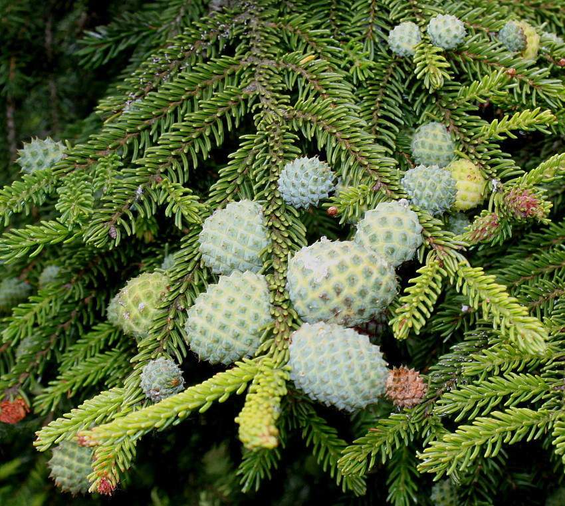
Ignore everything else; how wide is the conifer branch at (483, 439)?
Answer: 12 mm, roughly.
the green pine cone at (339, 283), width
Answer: It's about 24 mm across.
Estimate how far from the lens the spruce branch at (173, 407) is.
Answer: I'd say 201 mm.
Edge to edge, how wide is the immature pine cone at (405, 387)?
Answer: Looks like 12 mm.
